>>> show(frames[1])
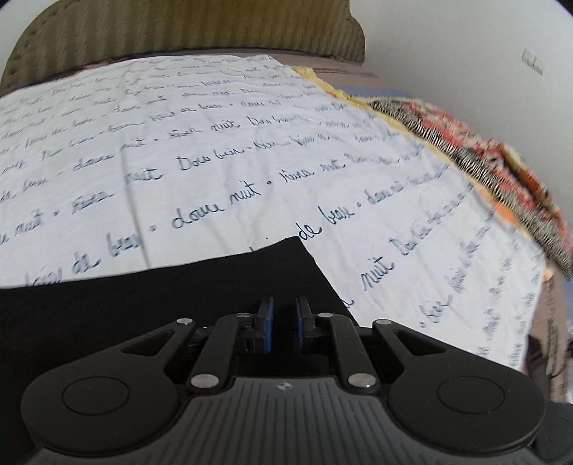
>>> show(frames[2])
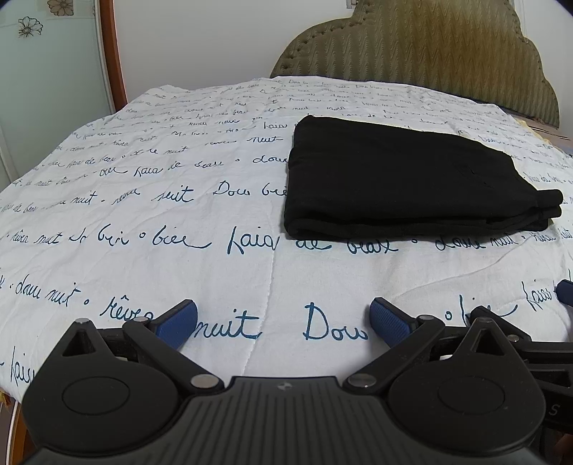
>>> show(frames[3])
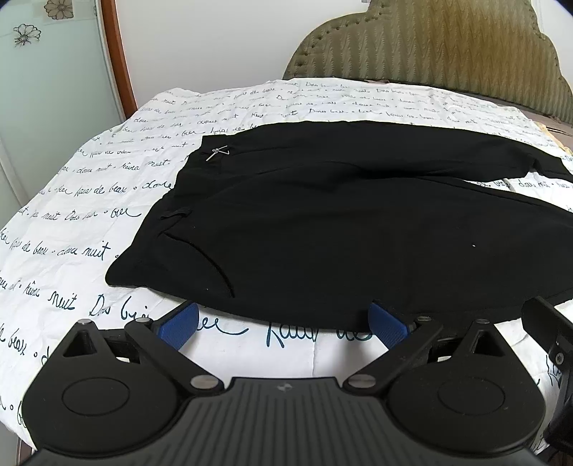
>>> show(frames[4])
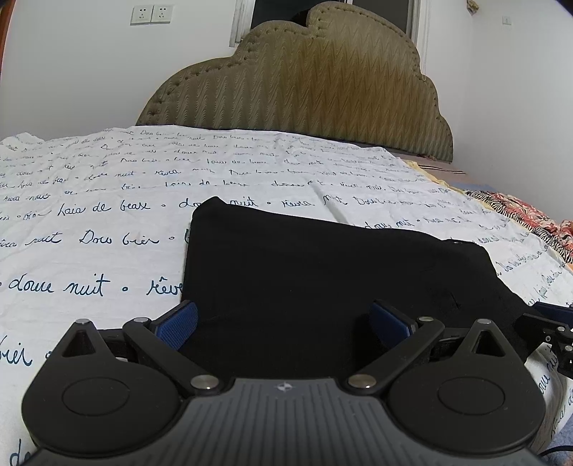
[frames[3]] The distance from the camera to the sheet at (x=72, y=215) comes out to 0.300 m.
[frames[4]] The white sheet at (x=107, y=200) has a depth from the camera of 0.269 m.
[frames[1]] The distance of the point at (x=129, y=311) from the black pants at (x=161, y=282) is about 0.031 m.
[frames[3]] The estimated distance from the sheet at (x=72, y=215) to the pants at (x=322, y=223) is 0.350 m.
